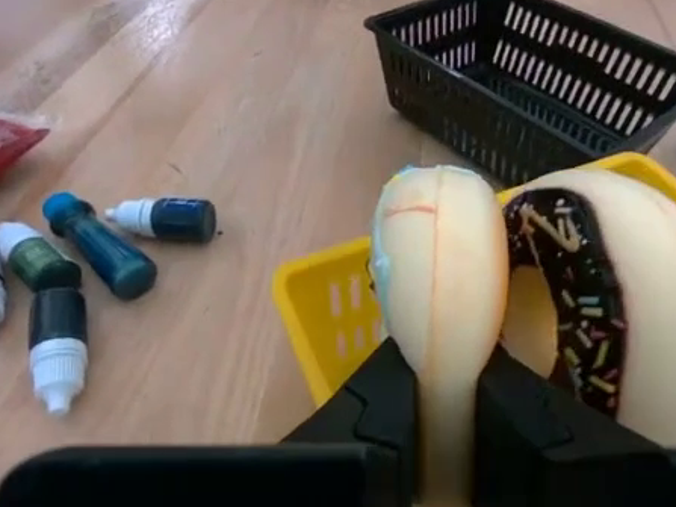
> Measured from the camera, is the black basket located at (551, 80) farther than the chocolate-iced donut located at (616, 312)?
yes
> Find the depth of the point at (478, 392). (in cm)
7.7cm
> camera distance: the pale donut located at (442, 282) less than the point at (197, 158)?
yes
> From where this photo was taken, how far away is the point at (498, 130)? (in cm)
23.3cm
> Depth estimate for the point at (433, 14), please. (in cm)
29.2cm
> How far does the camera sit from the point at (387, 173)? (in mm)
284mm
